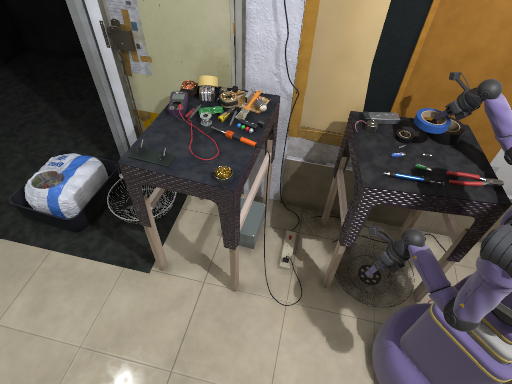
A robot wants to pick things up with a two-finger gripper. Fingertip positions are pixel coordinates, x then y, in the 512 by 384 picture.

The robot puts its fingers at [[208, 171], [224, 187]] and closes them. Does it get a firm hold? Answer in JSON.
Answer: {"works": false, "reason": "slips"}

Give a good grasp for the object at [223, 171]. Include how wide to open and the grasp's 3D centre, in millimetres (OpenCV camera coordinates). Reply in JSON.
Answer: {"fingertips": [[210, 177], [236, 176]], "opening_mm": 82, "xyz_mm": [-104, -48, 1086]}

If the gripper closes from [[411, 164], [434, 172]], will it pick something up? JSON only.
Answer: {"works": true}

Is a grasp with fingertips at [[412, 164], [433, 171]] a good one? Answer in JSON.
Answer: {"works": true}

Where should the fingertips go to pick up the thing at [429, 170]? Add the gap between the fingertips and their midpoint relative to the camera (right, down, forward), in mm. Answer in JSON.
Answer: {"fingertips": [[409, 165], [436, 172]], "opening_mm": 89, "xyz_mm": [562, -77, 1148]}

